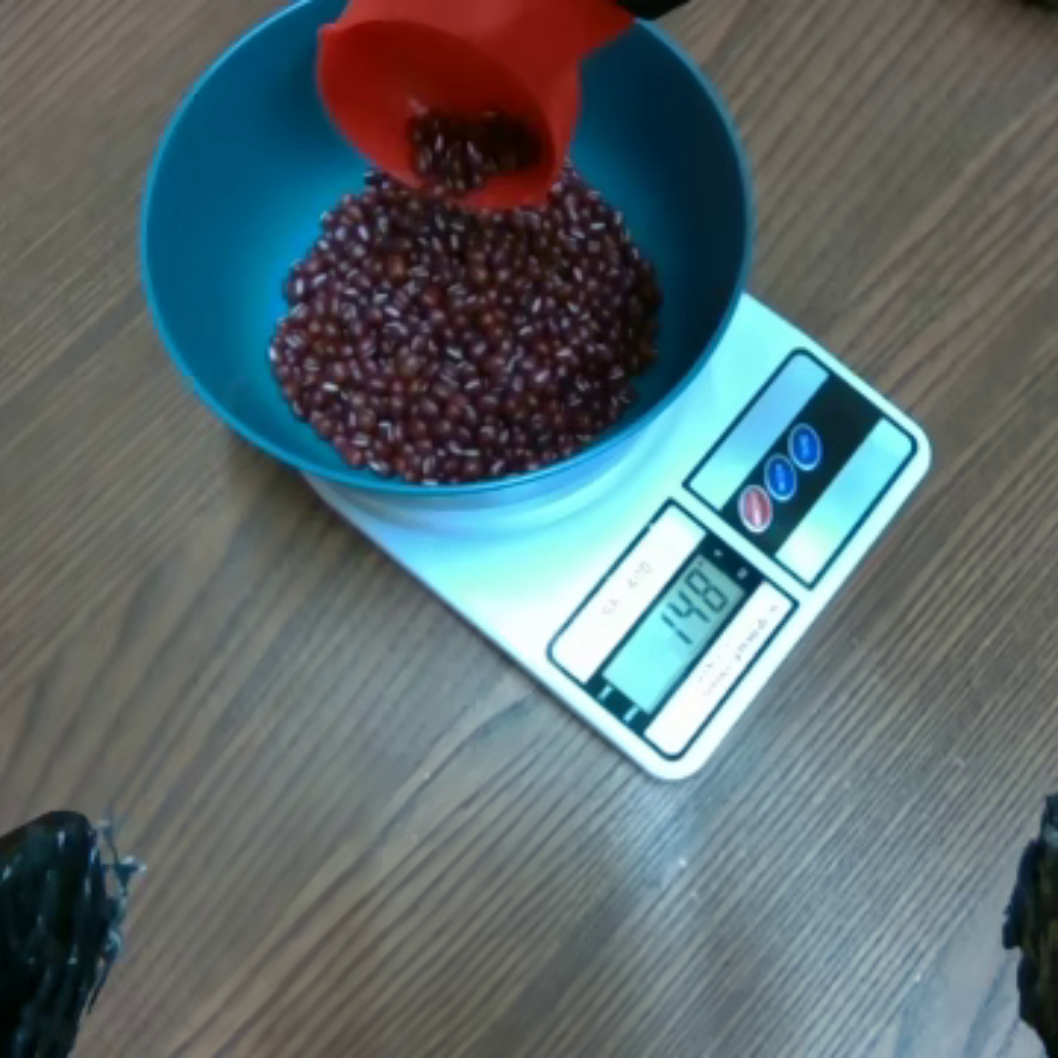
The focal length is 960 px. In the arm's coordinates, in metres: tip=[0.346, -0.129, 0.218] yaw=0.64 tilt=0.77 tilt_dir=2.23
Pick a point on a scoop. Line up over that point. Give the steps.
Scoop: pixel (415, 57)
Spot straight below the gripper: (584, 850)
Gap right in the image ≈ -0.039 m
Gap up in the image ≈ 0.179 m
Image right, in the arm's axes = (cos(yaw), sin(yaw)) = (cos(0.64), sin(0.64)) = (0.802, 0.597)
Image up, in the arm's axes = (-sin(yaw), cos(yaw)) = (-0.597, 0.802)
Move = gap right · image right + gap up · image up = -0.039 · (0.802, 0.597) + 0.179 · (-0.597, 0.802) = (-0.138, 0.120) m
Target = tip + move = (0.346, -0.129) + (-0.138, 0.120) = (0.208, -0.009) m
Distance to move = √((-0.138)² + 0.120²) = 0.183 m
Lined up already (within 0.02 m)? 0.183 ≥ 0.02, so no
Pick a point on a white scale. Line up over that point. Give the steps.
White scale: pixel (650, 568)
Spot straight below the gripper: (584, 850)
Gap right in the image ≈ 0.022 m
Gap up in the image ≈ 0.088 m
Image right, in the arm's axes = (cos(yaw), sin(yaw)) = (cos(0.64), sin(0.64)) = (0.802, 0.597)
Image up, in the arm's axes = (-sin(yaw), cos(yaw)) = (-0.597, 0.802)
Move = gap right · image right + gap up · image up = 0.022 · (0.802, 0.597) + 0.088 · (-0.597, 0.802) = (-0.035, 0.084) m
Target = tip + move = (0.346, -0.129) + (-0.035, 0.084) = (0.311, -0.045) m
Distance to move = √((-0.035)² + 0.084²) = 0.091 m
Lined up already (within 0.02 m)? 0.091 ≥ 0.02, so no
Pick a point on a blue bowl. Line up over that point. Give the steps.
Blue bowl: pixel (254, 166)
Spot straight below the gripper: (584, 850)
Gap right in the image ≈ -0.103 m
Gap up in the image ≈ 0.202 m
Image right, in the arm's axes = (cos(yaw), sin(yaw)) = (cos(0.64), sin(0.64)) = (0.802, 0.597)
Image up, in the arm's axes = (-sin(yaw), cos(yaw)) = (-0.597, 0.802)
Move = gap right · image right + gap up · image up = -0.103 · (0.802, 0.597) + 0.202 · (-0.597, 0.802) = (-0.203, 0.101) m
Target = tip + move = (0.346, -0.129) + (-0.203, 0.101) = (0.143, -0.028) m
Distance to move = √((-0.203)² + 0.101²) = 0.227 m
Lined up already (within 0.02 m)? 0.227 ≥ 0.02, so no
